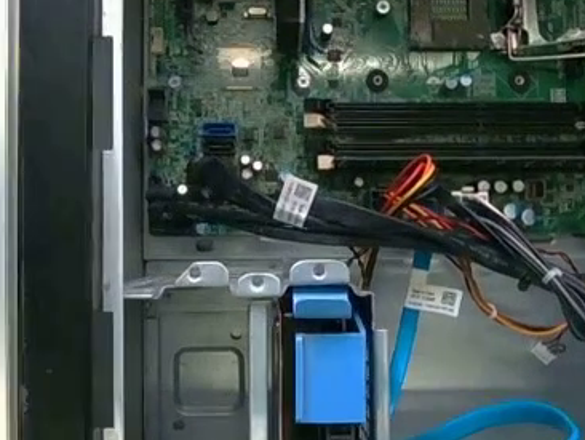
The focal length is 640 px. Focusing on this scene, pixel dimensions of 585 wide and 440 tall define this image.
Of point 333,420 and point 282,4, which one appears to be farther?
point 282,4

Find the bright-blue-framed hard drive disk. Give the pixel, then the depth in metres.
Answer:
[328,375], 0.185 metres

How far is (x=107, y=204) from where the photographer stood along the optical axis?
17.4 centimetres

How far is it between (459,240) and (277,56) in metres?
0.14

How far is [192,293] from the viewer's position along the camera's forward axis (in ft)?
1.10

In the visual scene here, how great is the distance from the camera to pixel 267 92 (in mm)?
329

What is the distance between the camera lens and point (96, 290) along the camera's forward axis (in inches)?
6.71

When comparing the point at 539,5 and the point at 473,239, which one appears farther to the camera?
the point at 539,5

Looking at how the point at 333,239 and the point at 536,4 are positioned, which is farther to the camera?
the point at 536,4

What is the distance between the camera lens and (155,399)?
13.09 inches

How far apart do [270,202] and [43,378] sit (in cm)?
12.0

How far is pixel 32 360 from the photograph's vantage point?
165 millimetres

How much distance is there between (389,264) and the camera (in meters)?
0.34

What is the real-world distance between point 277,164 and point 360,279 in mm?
83

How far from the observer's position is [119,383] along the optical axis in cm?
17.3

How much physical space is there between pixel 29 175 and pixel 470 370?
0.855 feet

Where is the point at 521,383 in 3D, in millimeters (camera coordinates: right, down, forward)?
(124, 89, 345)

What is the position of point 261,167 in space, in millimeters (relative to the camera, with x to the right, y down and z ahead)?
(-16, -27, 325)
